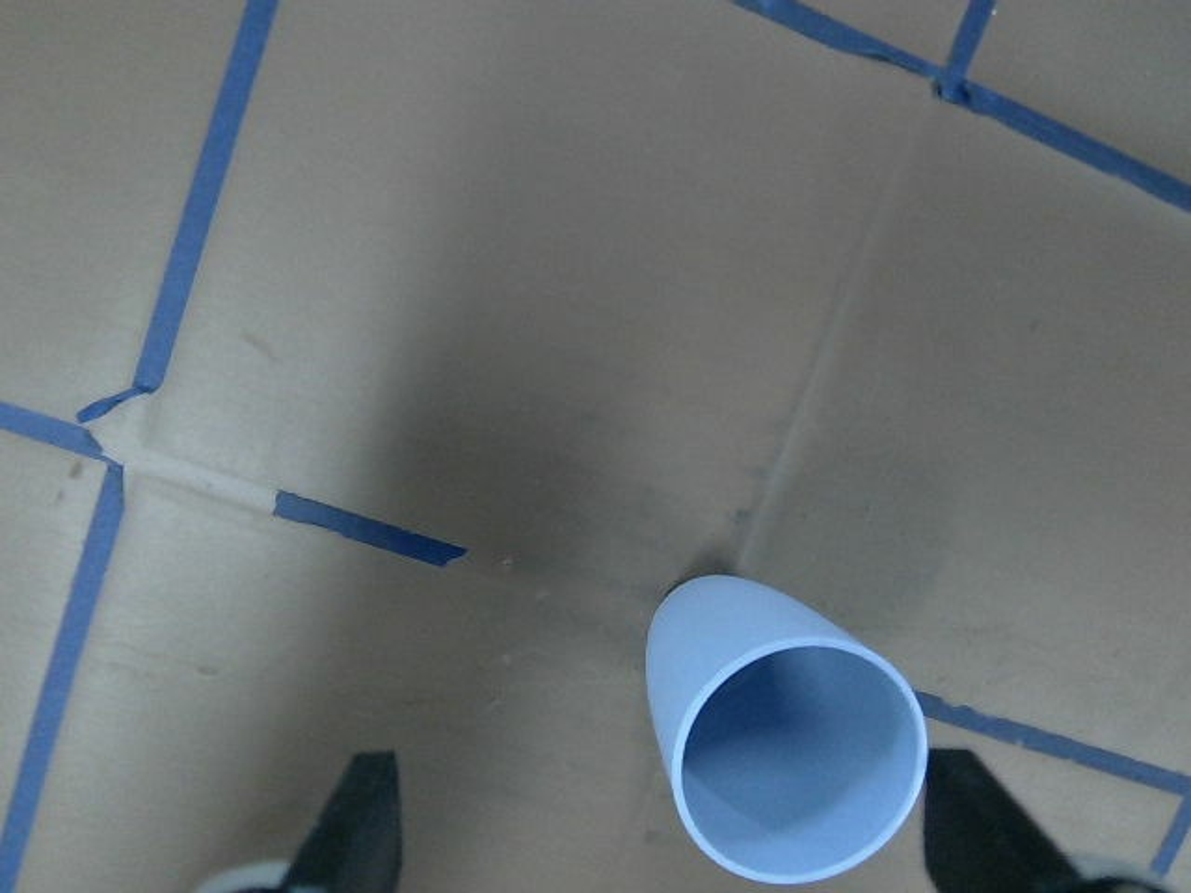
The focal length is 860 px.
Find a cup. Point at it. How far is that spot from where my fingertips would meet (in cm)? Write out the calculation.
Where the fingertips would meet: at (666, 759), depth ≈ 16.0 cm
Cup: at (791, 733), depth ≈ 32.7 cm
Ahead = object depth − fingertip depth = 32.7 − 16.0 = 16.7 cm
Right of the fingertips ≈ 6.0 cm
Down from the fingertips ≈ 5.1 cm
Total distance = √(ahead² + right² + down²) = √(16.7² + 6.0² + 5.1²) = 18.5 cm
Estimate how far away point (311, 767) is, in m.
0.348
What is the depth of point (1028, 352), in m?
0.357
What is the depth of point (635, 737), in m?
0.363
